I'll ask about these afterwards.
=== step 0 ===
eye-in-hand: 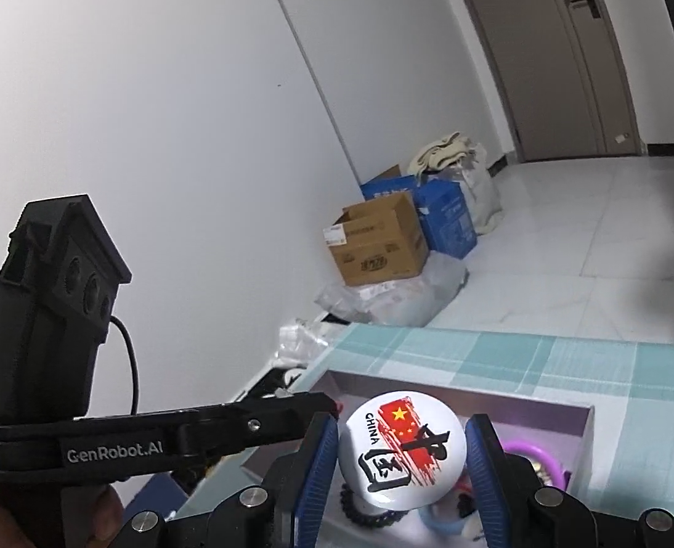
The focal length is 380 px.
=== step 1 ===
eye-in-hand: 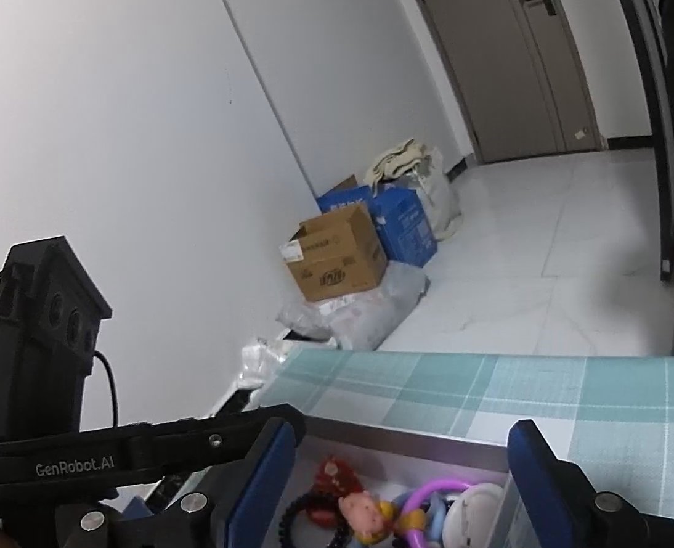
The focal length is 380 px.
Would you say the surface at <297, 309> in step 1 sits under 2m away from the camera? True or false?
True
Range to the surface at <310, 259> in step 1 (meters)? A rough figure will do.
1.15
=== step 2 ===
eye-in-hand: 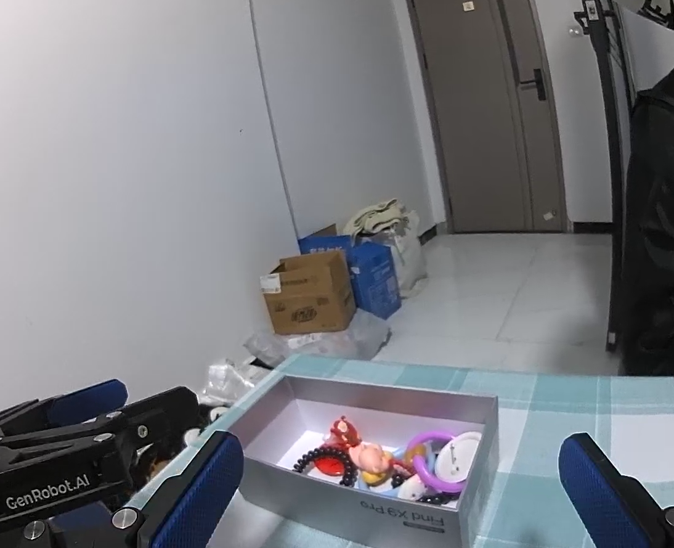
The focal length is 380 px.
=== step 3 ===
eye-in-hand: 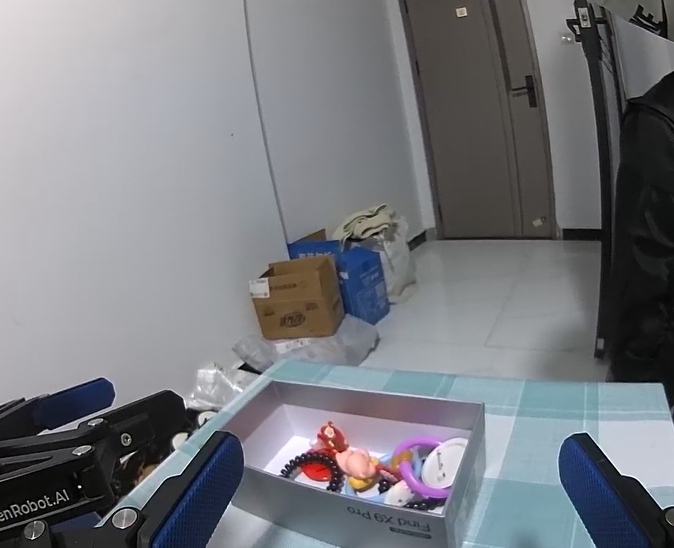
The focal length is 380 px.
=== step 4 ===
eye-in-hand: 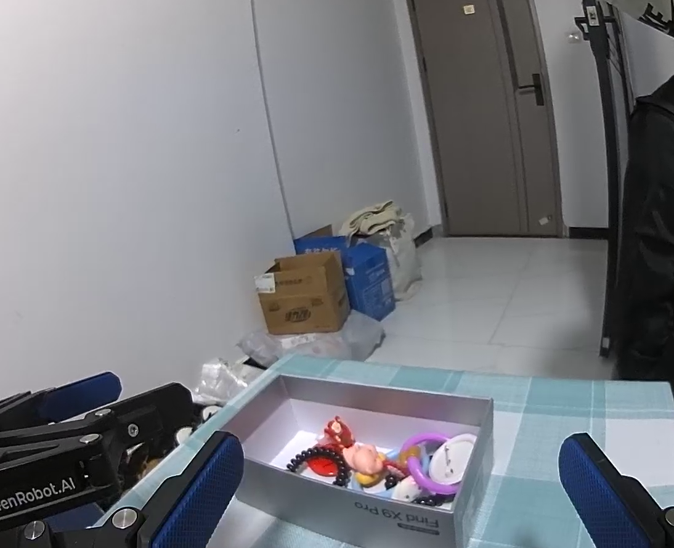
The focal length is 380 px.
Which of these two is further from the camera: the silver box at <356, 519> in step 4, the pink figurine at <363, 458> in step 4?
pink figurine
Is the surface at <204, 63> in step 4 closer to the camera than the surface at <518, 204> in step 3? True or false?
True
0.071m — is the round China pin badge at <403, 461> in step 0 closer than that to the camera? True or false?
False
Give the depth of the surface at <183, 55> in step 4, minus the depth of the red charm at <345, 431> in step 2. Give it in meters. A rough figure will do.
0.73
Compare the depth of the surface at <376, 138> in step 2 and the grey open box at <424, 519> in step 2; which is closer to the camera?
grey open box at <424, 519> in step 2
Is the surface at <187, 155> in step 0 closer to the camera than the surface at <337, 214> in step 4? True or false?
True
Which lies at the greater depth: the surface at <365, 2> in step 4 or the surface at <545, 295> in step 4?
surface at <365, 2> in step 4
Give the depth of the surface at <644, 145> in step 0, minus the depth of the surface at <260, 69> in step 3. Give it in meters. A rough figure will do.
0.24
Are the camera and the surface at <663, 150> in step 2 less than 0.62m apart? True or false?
True
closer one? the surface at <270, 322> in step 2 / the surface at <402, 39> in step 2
surface at <270, 322> in step 2
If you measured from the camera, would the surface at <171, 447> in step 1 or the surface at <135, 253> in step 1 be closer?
surface at <171, 447> in step 1
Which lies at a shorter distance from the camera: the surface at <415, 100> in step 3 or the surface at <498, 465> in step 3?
surface at <498, 465> in step 3
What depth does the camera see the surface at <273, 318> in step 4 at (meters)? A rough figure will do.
1.25
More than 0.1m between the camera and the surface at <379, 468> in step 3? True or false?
True
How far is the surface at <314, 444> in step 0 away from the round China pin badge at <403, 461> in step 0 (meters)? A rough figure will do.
0.03
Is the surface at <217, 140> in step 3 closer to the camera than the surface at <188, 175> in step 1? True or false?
False
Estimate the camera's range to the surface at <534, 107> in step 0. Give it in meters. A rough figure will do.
1.97
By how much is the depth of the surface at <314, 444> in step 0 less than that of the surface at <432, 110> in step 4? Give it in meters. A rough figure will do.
2.25
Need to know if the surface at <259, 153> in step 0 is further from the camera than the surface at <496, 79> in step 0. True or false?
False
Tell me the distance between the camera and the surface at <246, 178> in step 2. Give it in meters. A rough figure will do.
1.28
